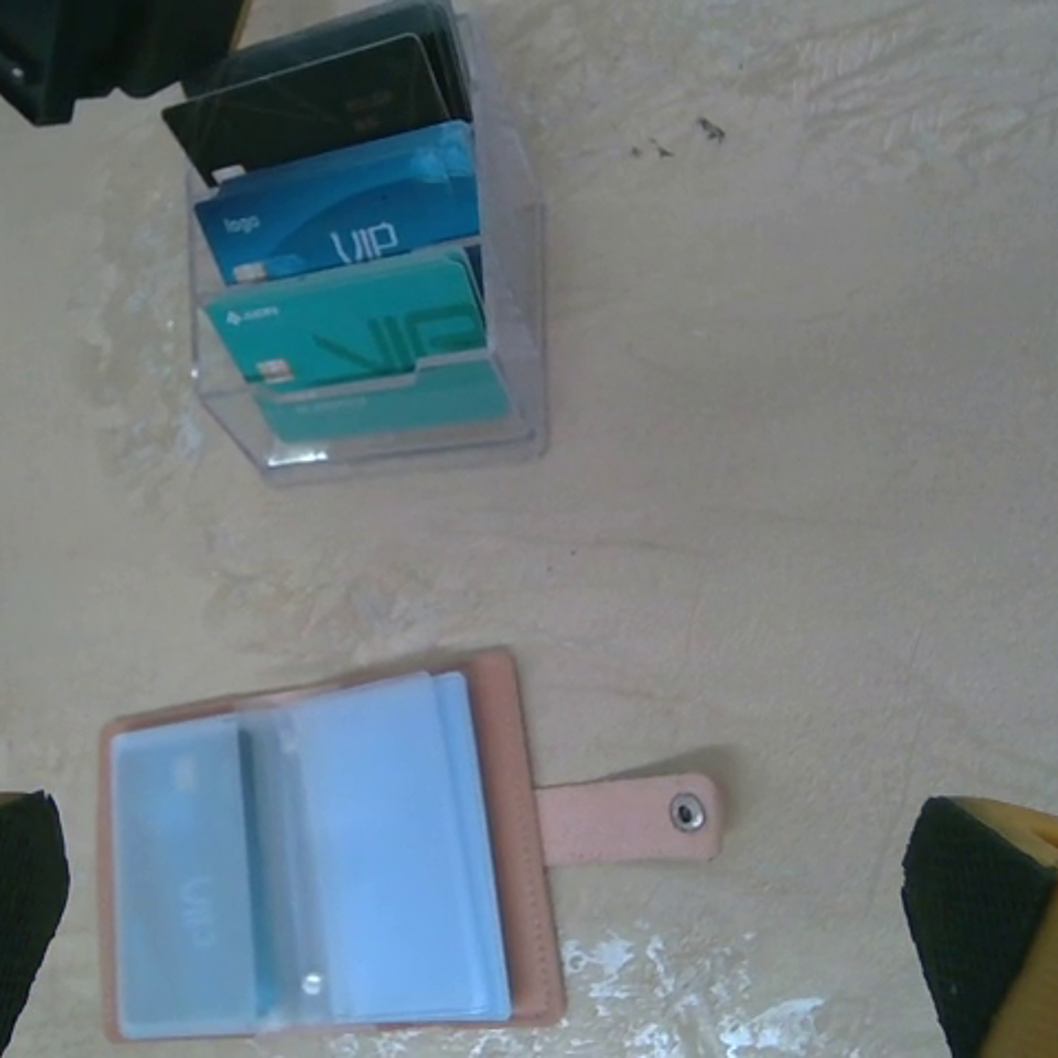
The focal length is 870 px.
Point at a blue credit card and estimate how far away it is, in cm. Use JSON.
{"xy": [393, 197], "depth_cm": 25.8}
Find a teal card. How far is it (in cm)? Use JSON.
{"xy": [393, 325], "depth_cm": 26.5}
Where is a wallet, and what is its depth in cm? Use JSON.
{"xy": [329, 854], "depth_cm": 26.9}
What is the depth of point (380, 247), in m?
0.267
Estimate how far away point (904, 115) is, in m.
0.263
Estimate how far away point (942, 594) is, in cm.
23.1
